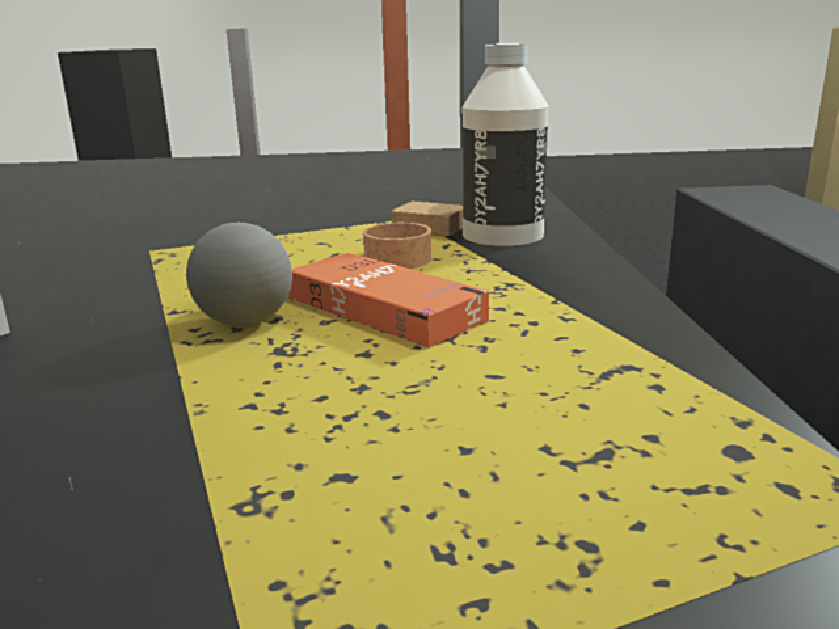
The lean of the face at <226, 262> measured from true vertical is 30°.
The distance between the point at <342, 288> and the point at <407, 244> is 9.5 cm.
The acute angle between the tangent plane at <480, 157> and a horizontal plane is 90°.
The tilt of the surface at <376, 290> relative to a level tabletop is 1°.
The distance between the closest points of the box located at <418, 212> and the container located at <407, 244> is 4.6 cm.
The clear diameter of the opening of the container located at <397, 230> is 4.3 cm.
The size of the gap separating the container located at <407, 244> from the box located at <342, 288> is 2.7 cm.
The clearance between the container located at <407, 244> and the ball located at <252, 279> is 8.9 cm.
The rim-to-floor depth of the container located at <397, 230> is 1.9 cm.
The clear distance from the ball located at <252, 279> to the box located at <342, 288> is 1.4 cm.
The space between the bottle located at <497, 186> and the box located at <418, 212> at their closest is 0.5 cm.
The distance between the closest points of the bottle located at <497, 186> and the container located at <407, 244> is 4.7 cm.
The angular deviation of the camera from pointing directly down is 69°.
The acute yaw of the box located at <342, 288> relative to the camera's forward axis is 46°.
